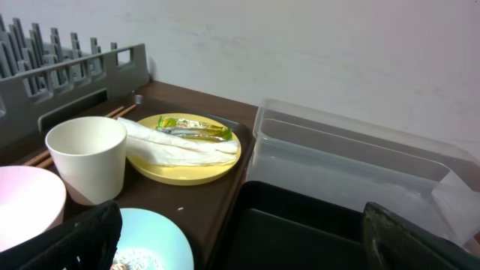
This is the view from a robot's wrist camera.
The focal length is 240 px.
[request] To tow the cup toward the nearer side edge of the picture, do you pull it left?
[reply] yes
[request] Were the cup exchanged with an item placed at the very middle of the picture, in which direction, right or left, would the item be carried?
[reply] left
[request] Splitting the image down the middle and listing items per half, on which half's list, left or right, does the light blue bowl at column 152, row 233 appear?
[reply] left
